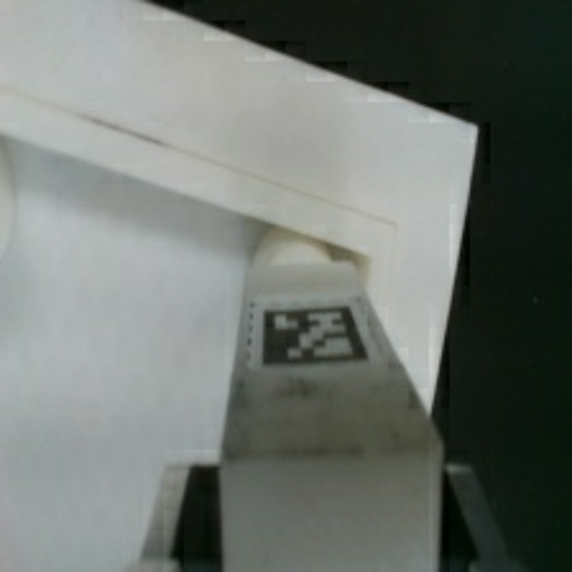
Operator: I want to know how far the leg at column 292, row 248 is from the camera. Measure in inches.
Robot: 5.0 inches, roughly.
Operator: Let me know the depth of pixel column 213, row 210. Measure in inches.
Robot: 5.8 inches from the camera.
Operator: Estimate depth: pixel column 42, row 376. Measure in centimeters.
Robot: It's roughly 15.2 centimeters from the lens.
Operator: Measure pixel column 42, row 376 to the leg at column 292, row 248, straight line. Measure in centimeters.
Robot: 10.0 centimeters or so.
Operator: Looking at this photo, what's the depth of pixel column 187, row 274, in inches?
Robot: Pixel column 187, row 274 sits about 5.9 inches away.
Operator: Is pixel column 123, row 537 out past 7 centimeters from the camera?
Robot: Yes.
